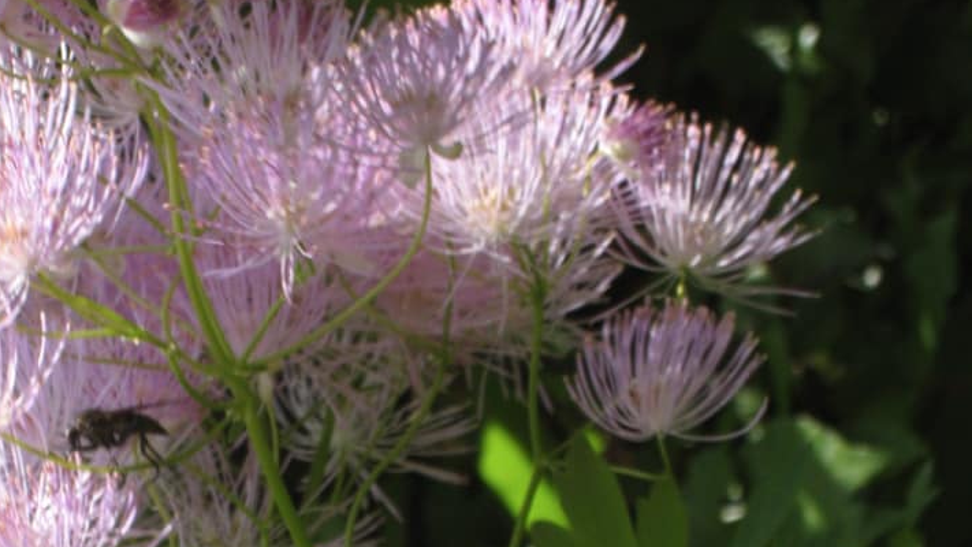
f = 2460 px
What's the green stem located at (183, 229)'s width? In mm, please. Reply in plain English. Maybe 2 mm.
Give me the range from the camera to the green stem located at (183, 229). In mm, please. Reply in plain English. Approximately 221 mm.
